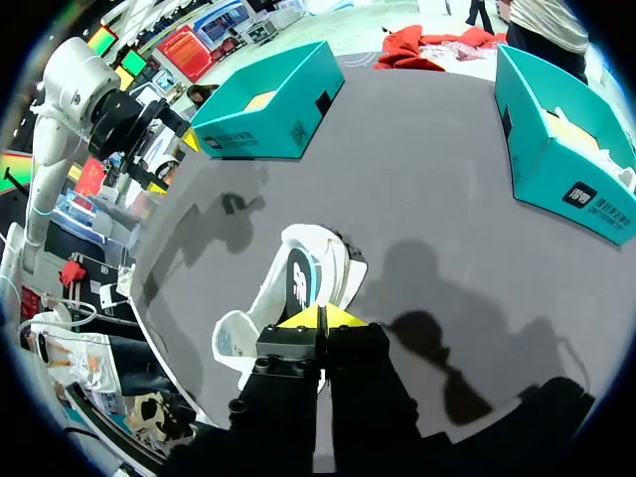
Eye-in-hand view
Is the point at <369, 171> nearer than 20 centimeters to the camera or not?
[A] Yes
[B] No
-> B
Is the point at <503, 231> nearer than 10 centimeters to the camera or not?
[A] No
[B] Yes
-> A
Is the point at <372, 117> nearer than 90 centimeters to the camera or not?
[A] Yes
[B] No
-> A
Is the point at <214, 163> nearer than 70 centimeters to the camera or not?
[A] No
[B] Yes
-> B
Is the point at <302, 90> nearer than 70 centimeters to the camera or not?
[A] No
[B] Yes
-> B
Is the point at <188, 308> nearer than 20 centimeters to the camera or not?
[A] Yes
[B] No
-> B
